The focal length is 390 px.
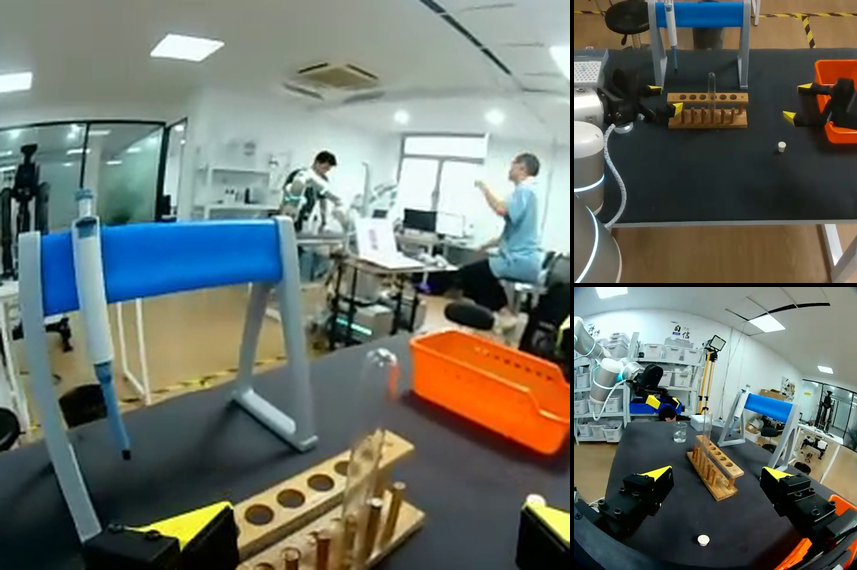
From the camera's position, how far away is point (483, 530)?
30.0 centimetres

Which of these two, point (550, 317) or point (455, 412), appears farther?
point (550, 317)

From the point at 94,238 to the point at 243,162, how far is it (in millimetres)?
4902

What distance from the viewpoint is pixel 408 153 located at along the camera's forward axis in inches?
244.58

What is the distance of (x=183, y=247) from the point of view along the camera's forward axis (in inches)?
14.82

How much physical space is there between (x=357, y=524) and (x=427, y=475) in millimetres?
191

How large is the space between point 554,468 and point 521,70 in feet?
11.976

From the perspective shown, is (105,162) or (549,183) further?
(105,162)

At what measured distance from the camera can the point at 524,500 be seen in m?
0.335

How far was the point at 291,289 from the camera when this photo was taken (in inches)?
17.62

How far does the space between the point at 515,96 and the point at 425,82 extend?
0.982 metres

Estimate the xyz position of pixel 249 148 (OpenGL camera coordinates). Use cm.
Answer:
(-51.8, 175.1, -478.4)

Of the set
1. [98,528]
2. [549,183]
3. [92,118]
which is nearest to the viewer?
[98,528]

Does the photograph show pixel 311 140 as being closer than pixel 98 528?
No

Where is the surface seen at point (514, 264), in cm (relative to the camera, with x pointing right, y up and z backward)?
(141.0, 18.6, -215.9)

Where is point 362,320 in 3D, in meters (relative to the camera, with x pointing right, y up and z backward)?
(0.573, -0.262, -2.826)

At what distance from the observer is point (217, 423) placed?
506 millimetres

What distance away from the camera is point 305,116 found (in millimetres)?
5311

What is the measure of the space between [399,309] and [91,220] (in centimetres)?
280.2

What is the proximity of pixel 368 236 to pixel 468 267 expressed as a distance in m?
0.685

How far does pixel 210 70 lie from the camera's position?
4026mm

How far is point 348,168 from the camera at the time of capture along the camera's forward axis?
594.2cm

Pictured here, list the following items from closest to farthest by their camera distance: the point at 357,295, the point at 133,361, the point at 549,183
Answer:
the point at 133,361 → the point at 357,295 → the point at 549,183
